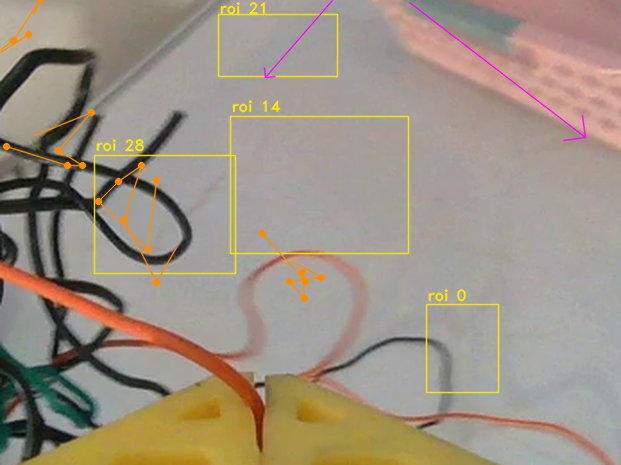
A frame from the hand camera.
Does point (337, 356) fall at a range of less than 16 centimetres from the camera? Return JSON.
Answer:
{"value": false}
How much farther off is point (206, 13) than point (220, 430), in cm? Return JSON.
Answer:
{"value_cm": 57}
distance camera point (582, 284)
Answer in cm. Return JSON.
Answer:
{"value_cm": 32}
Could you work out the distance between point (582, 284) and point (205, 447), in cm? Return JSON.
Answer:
{"value_cm": 28}
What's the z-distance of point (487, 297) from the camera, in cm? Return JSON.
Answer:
{"value_cm": 34}
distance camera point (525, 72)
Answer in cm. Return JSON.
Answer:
{"value_cm": 35}
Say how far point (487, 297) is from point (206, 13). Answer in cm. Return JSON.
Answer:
{"value_cm": 43}
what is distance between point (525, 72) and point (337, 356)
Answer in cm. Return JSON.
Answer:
{"value_cm": 17}
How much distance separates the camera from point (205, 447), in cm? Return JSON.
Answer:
{"value_cm": 7}
